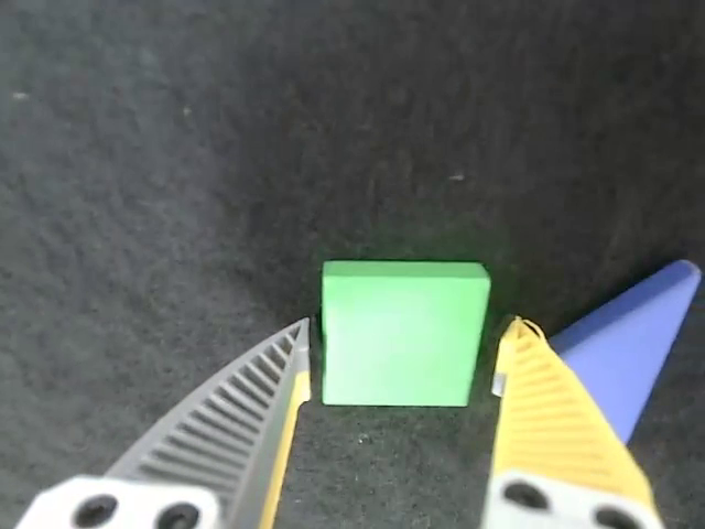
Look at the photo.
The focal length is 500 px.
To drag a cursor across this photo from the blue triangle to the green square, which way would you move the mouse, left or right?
Left.

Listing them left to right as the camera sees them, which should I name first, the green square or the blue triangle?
The green square.

